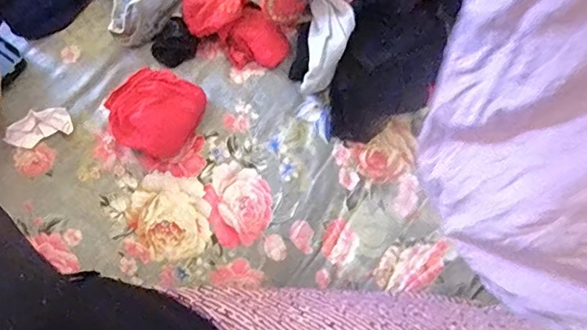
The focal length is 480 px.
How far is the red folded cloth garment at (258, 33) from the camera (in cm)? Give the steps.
Opposite edges: (233, 21), (278, 66)
Real size ≈ 7.5 cm
Apparent size = sqrt((278 - 233)^2 + (66 - 21)^2) = 64 px
Depth = focal length * real size / apparent size = 480 * 7.5 / 64 = 56.2 cm
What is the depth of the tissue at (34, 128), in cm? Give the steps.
Opposite edges: (4, 139), (70, 115)
Real size ≈ 8.3 cm
Apparent size = sqrt((70 - 4)^2 + (139 - 115)^2) = 70 px
Depth = focal length * real size / apparent size = 480 * 8.3 / 70 = 56.9 cm
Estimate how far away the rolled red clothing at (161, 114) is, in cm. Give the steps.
Opposite edges: (112, 91), (193, 134)
Real size ≈ 10.5 cm
Apparent size = sqrt((193 - 112)^2 + (134 - 91)^2) = 92 px
Depth = focal length * real size / apparent size = 480 * 10.5 / 92 = 54.8 cm
